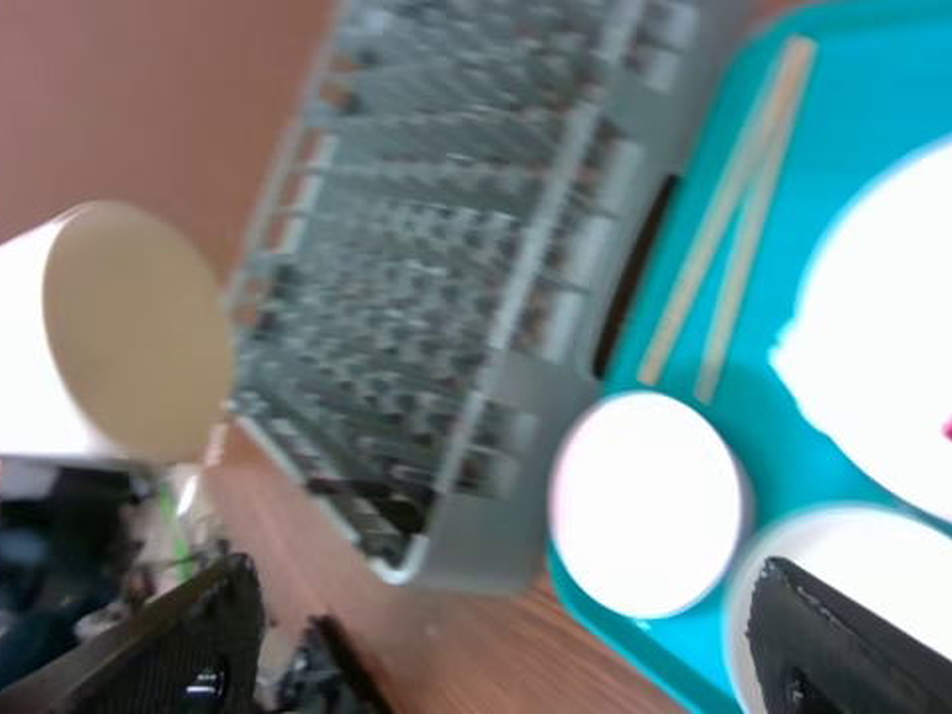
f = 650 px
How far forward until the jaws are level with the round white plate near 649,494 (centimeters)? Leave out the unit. 23.0
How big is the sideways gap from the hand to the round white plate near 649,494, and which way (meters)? right 0.082
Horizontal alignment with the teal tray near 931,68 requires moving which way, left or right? right
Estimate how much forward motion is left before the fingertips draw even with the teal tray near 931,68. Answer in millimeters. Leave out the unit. 313
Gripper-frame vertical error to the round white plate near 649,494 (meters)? down 0.154
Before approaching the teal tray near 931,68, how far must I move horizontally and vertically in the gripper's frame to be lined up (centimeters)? right 23.2; up 6.9
